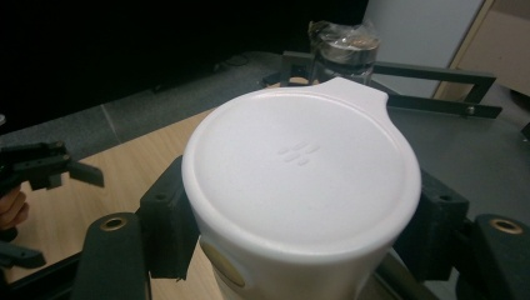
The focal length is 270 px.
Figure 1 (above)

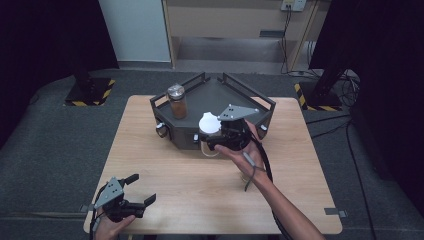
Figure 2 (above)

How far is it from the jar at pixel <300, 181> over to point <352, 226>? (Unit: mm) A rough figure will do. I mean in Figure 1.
17
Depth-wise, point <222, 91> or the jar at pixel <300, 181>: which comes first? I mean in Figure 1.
jar at pixel <300, 181>
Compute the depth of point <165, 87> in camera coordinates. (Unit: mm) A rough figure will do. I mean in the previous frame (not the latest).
1842
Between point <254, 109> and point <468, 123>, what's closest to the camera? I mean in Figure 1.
point <254, 109>
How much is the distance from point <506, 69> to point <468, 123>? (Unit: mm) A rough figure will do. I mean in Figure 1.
1152
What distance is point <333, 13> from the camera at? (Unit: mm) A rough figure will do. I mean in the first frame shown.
1480
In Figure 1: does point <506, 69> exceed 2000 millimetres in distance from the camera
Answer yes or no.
No.
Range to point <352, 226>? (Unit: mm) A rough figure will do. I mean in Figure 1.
63
